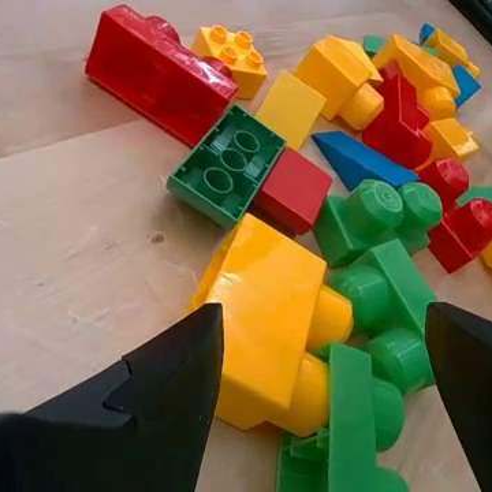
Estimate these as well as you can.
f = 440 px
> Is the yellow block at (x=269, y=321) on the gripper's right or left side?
left
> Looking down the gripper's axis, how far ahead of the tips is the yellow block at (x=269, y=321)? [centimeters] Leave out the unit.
3.4
